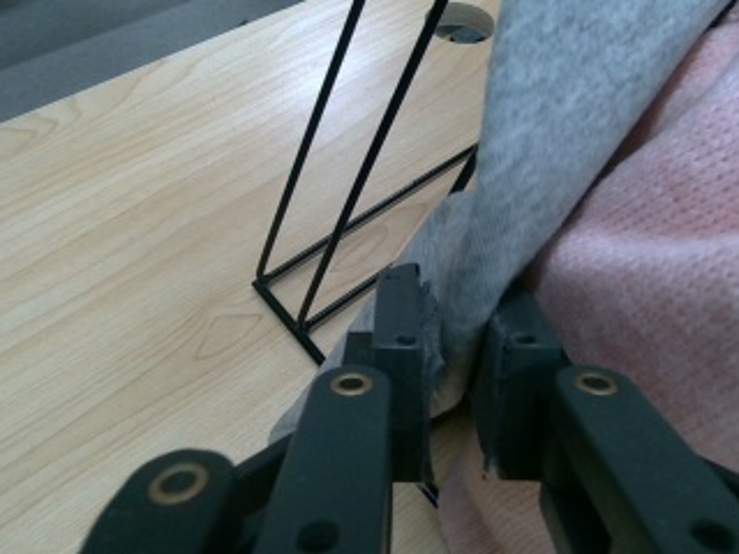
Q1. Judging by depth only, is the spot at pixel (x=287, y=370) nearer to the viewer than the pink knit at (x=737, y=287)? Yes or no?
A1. No.

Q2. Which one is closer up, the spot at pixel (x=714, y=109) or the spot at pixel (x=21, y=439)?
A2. The spot at pixel (x=714, y=109).

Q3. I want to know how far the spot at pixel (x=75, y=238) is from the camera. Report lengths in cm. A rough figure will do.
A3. About 24 centimeters.

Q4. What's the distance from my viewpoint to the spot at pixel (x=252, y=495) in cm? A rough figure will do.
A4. About 7 centimeters.

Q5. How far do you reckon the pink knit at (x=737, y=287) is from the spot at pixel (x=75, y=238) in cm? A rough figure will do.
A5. About 26 centimeters.

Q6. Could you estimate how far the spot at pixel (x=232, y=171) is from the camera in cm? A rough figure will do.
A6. About 26 centimeters.

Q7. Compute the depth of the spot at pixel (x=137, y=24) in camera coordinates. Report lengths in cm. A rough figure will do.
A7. About 129 centimeters.

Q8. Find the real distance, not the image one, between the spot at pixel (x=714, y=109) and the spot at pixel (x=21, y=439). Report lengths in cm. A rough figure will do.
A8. About 23 centimeters.

